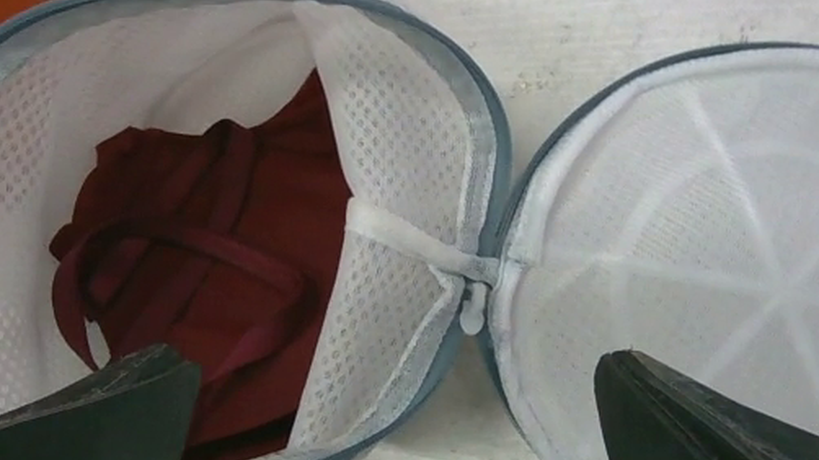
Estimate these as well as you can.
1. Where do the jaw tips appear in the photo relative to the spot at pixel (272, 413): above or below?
above
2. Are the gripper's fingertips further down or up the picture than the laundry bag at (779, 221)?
down
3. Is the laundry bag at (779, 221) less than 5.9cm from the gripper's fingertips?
nope
